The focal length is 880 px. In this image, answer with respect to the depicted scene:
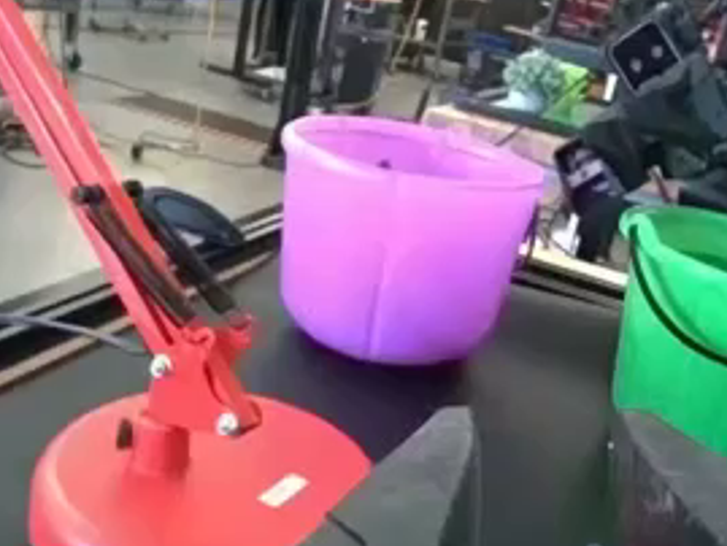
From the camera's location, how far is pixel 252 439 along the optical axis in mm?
420

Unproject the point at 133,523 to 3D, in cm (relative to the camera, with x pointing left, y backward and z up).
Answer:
(8.7, -34.7, -9.7)

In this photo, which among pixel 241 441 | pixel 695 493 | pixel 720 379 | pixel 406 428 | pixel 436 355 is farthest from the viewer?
pixel 436 355

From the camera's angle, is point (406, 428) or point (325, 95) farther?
point (325, 95)

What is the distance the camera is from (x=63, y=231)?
129.34 inches

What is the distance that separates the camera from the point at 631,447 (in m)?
0.095

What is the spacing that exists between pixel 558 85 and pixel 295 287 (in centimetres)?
169.9

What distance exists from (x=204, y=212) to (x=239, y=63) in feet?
17.079

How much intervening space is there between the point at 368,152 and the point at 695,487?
603 mm

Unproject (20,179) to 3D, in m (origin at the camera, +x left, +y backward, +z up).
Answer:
(1.364, -3.728, 0.372)

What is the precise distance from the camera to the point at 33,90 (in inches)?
15.03

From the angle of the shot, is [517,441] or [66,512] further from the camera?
[517,441]

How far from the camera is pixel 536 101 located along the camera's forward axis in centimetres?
213.1

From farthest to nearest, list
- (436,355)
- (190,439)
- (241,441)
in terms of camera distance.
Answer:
1. (436,355)
2. (241,441)
3. (190,439)

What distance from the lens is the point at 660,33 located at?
58.4 cm

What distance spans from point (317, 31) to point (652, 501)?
4908 millimetres

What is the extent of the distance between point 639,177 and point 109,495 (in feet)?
1.295

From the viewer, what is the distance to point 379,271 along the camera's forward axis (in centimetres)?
53.9

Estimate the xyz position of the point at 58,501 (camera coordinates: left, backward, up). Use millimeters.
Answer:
(118, -356, -90)

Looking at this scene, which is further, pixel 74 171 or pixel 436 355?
pixel 436 355

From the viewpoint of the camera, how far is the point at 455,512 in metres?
0.077

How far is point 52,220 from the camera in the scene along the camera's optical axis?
132.97 inches
